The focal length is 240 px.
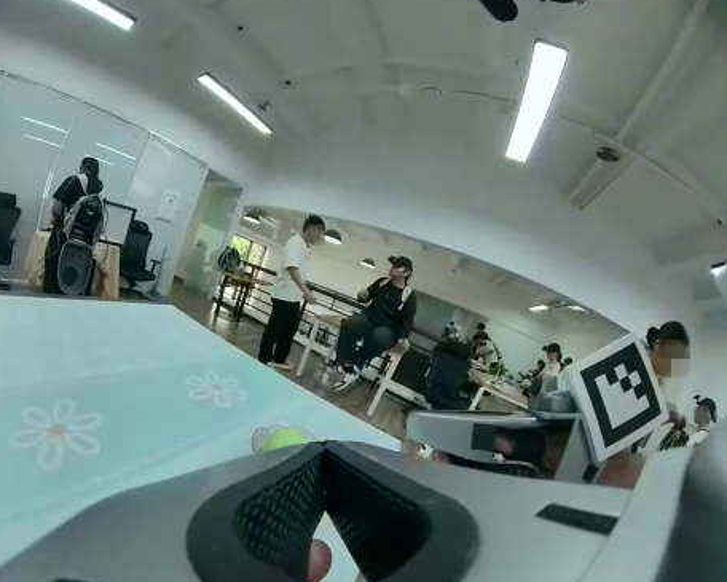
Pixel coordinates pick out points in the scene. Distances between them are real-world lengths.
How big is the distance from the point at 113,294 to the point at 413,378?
4188mm

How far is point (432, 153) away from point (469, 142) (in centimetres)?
51.5

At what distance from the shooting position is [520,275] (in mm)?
2910

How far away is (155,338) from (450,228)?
3301 mm

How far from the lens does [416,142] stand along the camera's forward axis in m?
3.331

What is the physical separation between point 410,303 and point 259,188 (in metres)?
3.475

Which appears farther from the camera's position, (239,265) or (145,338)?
(239,265)

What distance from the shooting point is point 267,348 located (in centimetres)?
230.3

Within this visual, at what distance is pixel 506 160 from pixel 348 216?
91.41 inches

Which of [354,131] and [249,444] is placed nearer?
[249,444]

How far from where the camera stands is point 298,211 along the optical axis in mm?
3784

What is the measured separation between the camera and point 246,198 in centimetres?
403.6

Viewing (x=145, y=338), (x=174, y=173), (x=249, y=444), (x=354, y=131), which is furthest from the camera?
(x=354, y=131)

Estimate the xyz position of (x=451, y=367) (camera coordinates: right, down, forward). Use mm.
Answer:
(1056, 864, 2718)

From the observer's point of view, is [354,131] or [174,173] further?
[354,131]

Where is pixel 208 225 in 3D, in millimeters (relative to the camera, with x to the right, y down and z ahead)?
(-2812, -1316, 3912)

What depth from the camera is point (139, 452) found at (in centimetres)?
20.8

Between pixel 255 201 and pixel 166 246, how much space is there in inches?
69.51

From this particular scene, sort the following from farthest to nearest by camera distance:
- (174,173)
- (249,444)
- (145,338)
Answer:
1. (174,173)
2. (145,338)
3. (249,444)

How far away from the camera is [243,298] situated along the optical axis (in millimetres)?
3532

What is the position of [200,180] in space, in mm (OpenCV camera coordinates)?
(-2383, -1781, 3078)

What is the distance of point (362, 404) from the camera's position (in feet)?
7.896

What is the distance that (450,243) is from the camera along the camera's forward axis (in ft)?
10.383
